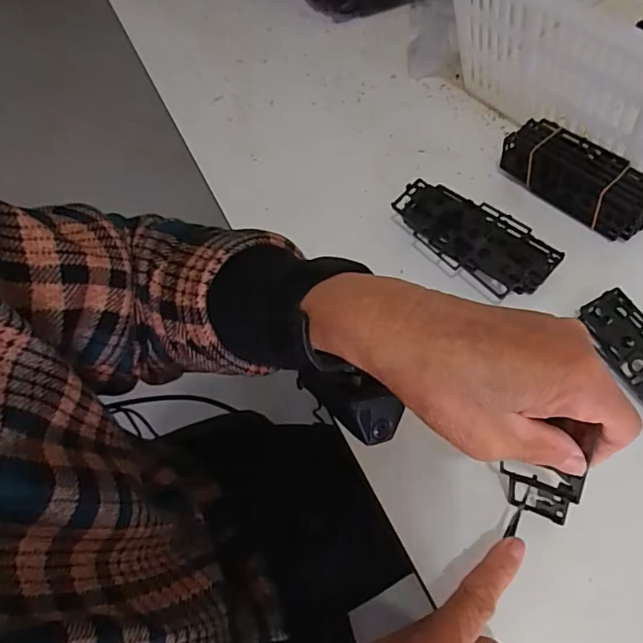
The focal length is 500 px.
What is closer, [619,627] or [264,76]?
[619,627]

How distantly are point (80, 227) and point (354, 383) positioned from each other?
17.3 cm

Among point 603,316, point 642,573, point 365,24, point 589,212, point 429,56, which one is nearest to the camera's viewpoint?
point 642,573

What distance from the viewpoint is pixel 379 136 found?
0.491m

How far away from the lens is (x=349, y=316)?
0.212 m

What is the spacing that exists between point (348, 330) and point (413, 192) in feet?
0.755

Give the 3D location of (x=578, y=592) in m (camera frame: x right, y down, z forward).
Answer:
(0.145, 0.152, 0.263)

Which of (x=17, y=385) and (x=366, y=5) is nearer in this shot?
(x=17, y=385)

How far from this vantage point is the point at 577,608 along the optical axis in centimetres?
26.0

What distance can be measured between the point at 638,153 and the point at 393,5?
1.310ft

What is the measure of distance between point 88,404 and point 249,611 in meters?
0.183

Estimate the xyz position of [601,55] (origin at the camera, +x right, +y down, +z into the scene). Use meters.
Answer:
(0.210, -0.199, 0.344)

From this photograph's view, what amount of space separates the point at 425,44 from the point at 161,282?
460 millimetres

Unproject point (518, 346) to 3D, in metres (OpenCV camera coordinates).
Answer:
(0.079, 0.010, 0.189)

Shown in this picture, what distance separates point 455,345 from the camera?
192 mm

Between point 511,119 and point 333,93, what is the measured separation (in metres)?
0.189

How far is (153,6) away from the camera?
704 millimetres

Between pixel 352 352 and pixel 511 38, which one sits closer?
pixel 352 352

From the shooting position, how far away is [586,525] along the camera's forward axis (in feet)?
0.905

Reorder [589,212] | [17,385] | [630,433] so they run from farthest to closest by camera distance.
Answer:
1. [589,212]
2. [17,385]
3. [630,433]

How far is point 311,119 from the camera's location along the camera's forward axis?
1.714 ft

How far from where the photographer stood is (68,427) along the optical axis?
0.268 metres

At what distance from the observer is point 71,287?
27.3cm
